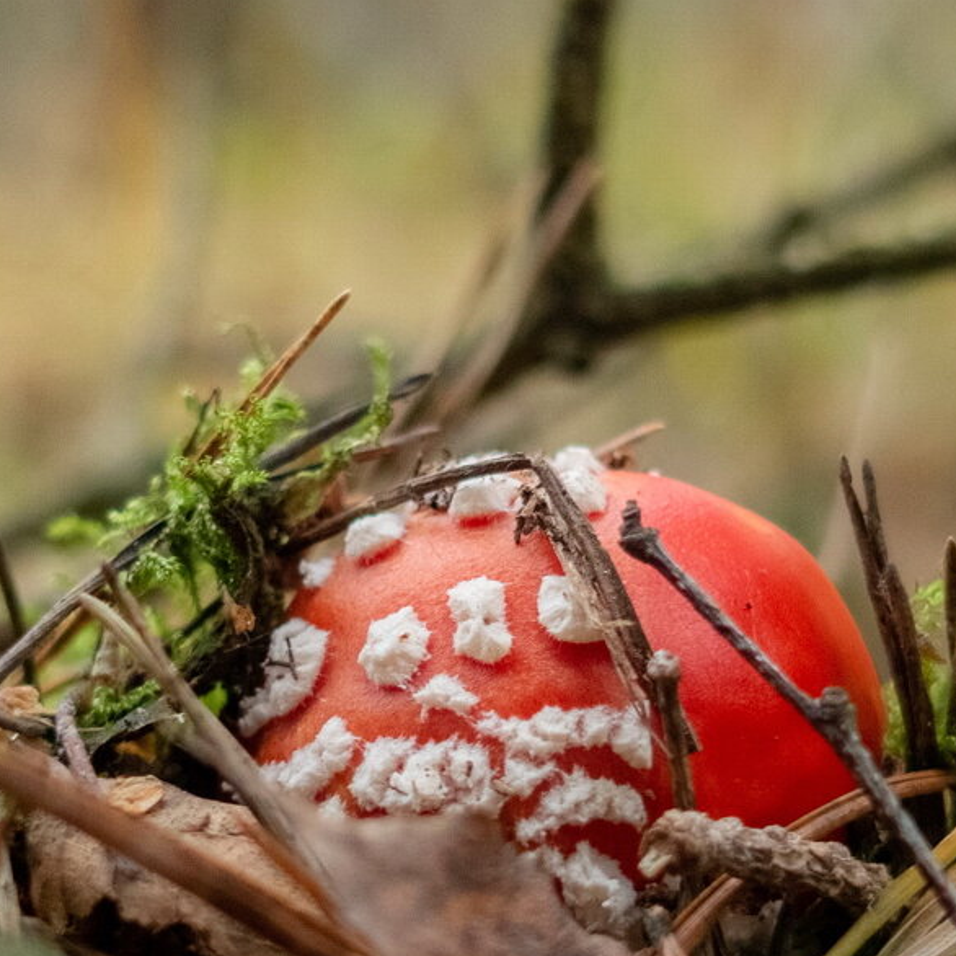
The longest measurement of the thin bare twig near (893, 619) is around 2.8 cm.
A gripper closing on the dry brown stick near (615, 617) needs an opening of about 0.3 cm.
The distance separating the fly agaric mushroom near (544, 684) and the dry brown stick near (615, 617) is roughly 0.9 cm.
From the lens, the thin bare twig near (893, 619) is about 15.1 cm away.
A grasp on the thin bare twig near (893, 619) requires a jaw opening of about 0.3 cm.
